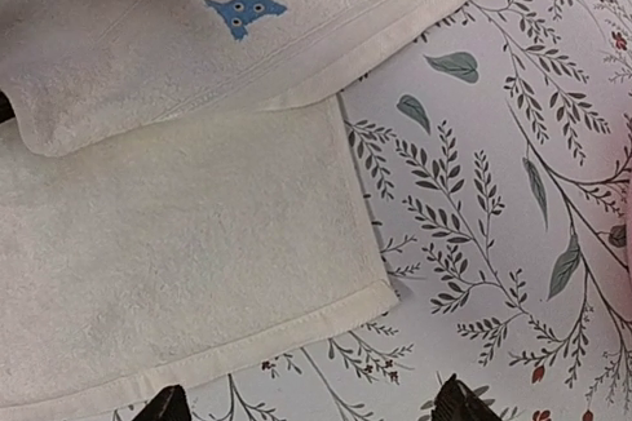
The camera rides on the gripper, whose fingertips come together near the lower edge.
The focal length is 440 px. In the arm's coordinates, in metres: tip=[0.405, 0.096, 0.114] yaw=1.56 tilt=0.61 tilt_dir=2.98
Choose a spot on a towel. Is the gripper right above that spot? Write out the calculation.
Towel: at (191, 246)
Where the gripper would land: (289, 330)
Gap right in the picture ≈ -0.045 m
Gap up in the picture ≈ 0.041 m
Picture right, in the arm's axes = (cos(yaw), sin(yaw)) = (cos(1.56), sin(1.56)) = (0.011, 1.000)
Picture up, in the arm's axes = (-sin(yaw), cos(yaw)) = (-1.000, 0.011)
Move = gap right × picture right + gap up × picture up = -0.045 × (0.011, 1.000) + 0.041 × (-1.000, 0.011) = (-0.041, -0.045) m
Target = tip + move = (0.405, 0.096) + (-0.041, -0.045) = (0.364, 0.051) m
Distance to move = √((-0.041)² + (-0.045)²) = 0.061 m
Lined up (within 0.02 m)? 0.061 ≥ 0.02, so no
